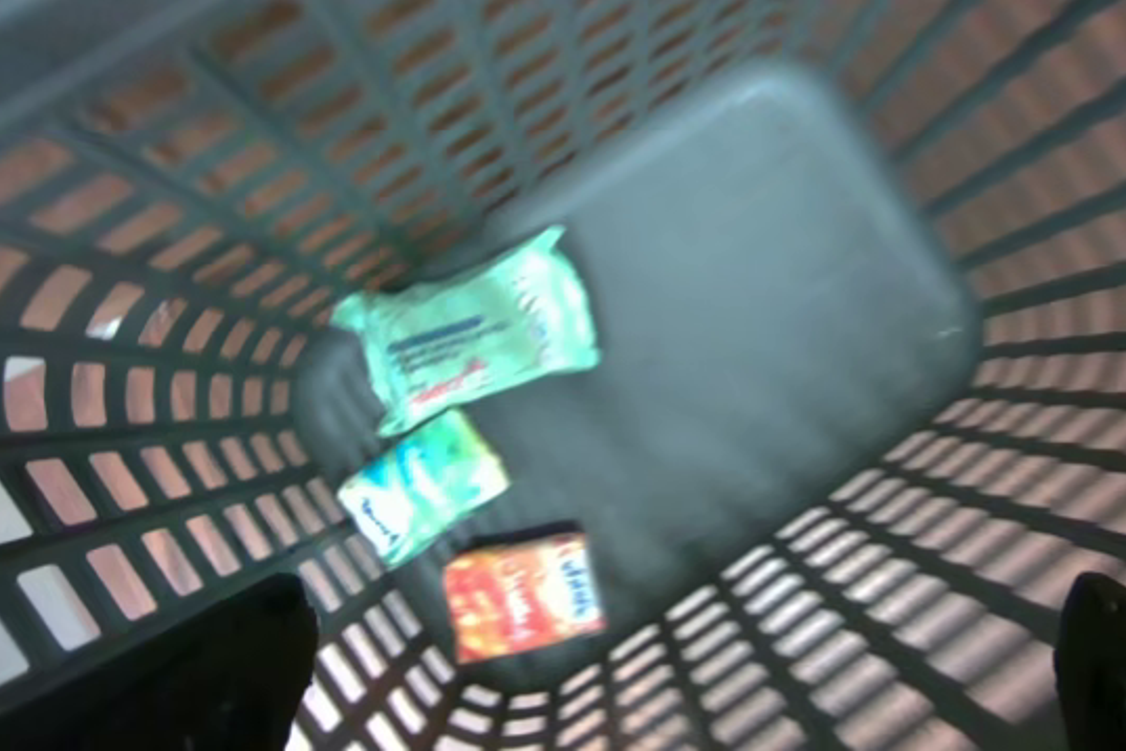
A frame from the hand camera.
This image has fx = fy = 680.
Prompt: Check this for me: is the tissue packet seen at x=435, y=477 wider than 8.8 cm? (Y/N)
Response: N

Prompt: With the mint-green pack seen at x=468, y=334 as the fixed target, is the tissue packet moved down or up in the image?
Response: Up

